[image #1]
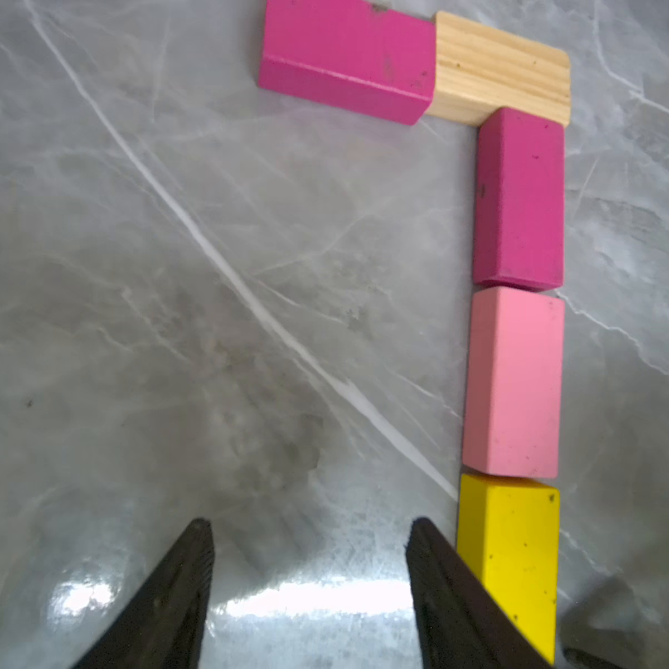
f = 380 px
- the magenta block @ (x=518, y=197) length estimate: 6.1 centimetres
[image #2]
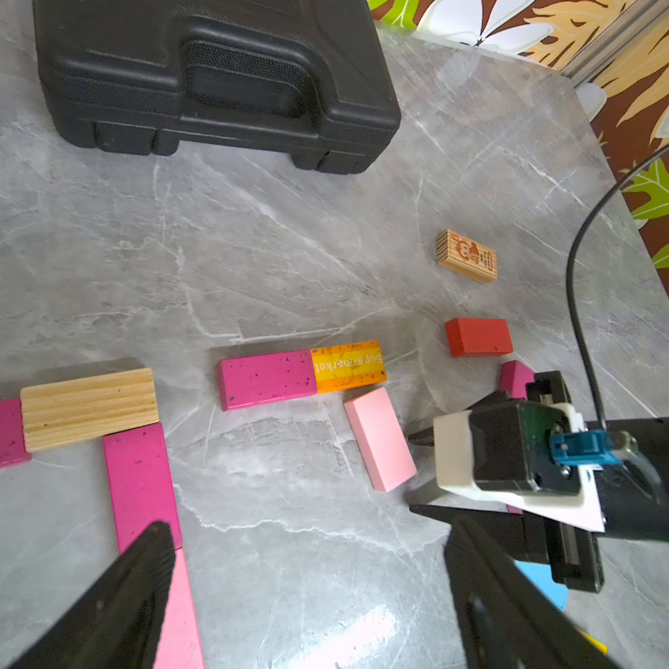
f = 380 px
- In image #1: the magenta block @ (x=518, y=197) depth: 13.6 centimetres
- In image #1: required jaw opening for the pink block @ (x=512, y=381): 3.3 centimetres
